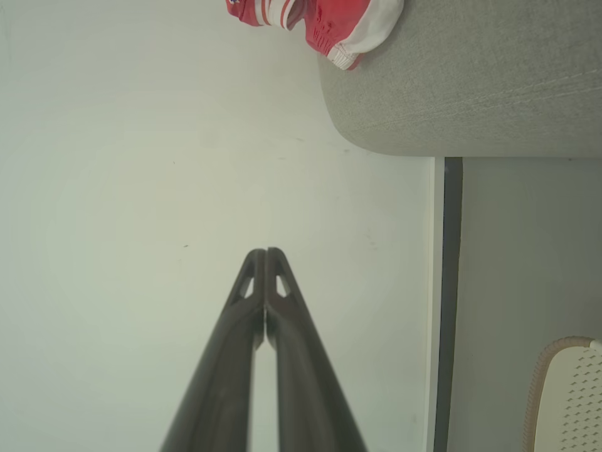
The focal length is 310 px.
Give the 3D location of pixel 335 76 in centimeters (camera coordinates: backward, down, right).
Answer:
(-38.8, -18.2, 4.1)

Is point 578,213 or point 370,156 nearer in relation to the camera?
point 578,213

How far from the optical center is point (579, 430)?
0.419 meters

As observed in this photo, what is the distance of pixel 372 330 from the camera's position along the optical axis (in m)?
0.732

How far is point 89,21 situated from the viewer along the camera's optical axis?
0.515 m

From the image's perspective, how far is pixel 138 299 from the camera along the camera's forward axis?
607 millimetres

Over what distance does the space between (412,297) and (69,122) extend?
2.641ft

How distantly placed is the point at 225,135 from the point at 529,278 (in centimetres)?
61.1

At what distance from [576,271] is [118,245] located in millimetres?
790

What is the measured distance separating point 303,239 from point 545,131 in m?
0.483

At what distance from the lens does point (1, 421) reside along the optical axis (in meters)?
0.585

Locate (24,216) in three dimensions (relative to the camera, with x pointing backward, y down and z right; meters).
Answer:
(-0.540, -0.020, -0.534)

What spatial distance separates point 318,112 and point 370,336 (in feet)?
1.700

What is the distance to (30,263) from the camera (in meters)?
0.555

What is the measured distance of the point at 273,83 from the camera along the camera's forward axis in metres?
0.601

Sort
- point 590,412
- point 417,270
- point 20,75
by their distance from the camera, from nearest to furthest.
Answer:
point 590,412 < point 20,75 < point 417,270

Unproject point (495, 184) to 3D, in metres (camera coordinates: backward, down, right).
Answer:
(-0.599, -0.077, 0.362)

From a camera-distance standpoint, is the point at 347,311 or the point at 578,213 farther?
the point at 347,311

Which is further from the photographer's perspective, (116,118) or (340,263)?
(340,263)

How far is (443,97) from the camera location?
0.827 feet

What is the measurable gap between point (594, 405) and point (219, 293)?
2.085 ft

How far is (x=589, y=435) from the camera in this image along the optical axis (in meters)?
0.420

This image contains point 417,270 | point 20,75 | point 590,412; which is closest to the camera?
point 590,412
